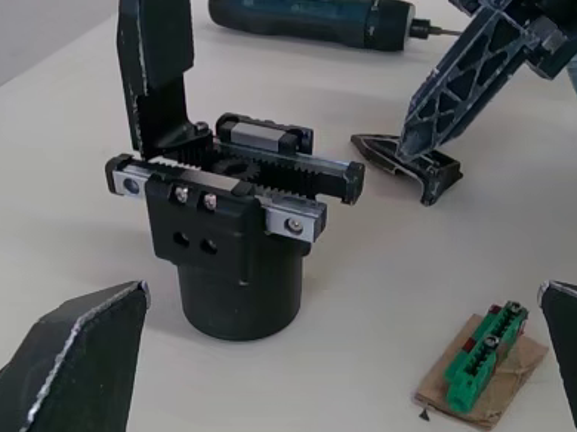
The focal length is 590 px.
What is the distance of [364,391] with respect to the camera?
19.6cm

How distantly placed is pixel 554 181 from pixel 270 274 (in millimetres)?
189

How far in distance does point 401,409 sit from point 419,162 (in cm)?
14.9

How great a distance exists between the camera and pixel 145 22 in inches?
7.02

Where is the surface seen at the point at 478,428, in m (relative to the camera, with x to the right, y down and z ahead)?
(0.062, 0.069, 0.183)

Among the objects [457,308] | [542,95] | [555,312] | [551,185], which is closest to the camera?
[555,312]

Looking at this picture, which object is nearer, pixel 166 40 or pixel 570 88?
pixel 166 40

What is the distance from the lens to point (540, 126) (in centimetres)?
36.8

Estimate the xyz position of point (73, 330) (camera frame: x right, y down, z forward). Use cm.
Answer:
(-2.7, 1.4, 7.3)

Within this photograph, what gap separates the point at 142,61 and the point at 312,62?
28.7cm

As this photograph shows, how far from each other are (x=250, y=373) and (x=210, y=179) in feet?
0.227

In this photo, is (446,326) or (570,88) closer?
(446,326)

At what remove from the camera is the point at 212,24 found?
0.525 m

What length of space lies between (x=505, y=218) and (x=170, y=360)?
17.3 centimetres

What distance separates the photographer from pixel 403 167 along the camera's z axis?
1.010ft

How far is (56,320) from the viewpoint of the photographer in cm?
7.7

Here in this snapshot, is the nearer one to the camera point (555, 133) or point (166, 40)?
point (166, 40)

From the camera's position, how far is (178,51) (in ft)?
0.647

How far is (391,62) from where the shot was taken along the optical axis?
45.6 cm

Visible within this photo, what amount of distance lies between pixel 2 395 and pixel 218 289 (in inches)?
5.45

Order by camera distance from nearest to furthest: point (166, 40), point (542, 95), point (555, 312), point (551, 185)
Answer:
point (555, 312), point (166, 40), point (551, 185), point (542, 95)

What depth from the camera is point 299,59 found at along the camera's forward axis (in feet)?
1.496

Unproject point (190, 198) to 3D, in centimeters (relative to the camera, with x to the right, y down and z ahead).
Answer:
(-3.0, -0.5, 18.1)
